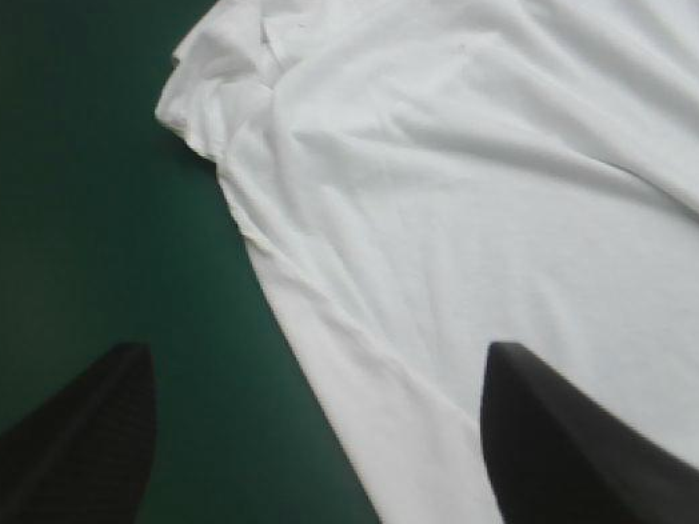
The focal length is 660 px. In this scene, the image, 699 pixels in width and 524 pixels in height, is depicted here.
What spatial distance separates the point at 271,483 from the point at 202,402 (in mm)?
65

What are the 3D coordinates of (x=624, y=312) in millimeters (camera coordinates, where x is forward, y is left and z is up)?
(410, -164, -30)

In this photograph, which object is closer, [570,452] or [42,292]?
[570,452]

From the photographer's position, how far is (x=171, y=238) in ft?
1.515

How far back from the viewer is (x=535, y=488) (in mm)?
99

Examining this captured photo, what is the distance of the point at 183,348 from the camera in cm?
42.8

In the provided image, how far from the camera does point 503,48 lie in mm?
499

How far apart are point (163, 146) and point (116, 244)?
8.6cm

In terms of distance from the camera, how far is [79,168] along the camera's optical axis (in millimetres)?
494

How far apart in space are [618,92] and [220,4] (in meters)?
0.320

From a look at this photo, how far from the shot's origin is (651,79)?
47.6 centimetres

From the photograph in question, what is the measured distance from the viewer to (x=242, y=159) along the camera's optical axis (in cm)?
48.2

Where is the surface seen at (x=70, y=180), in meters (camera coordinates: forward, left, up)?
(0.490, 0.212, 0.062)

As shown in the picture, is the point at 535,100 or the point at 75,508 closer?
the point at 75,508

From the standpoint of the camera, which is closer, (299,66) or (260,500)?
(260,500)

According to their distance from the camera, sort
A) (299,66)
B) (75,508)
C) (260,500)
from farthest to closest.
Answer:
(299,66), (260,500), (75,508)

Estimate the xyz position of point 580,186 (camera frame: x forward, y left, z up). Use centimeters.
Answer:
(44.8, -15.4, 5.1)

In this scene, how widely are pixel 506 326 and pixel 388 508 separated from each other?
12.7 cm

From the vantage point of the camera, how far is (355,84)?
0.499 metres

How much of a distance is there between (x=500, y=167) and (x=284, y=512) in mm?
261

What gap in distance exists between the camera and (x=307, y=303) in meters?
0.432

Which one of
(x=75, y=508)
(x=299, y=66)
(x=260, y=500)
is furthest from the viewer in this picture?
(x=299, y=66)

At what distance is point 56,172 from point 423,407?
0.322 meters
